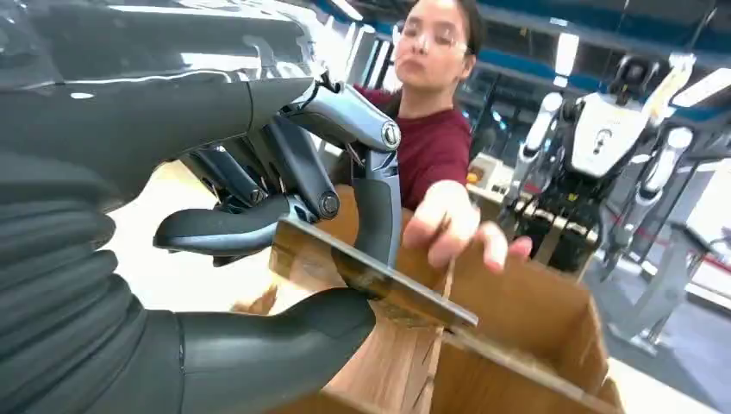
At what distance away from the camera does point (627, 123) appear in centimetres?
68.7

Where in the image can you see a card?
(370, 275)
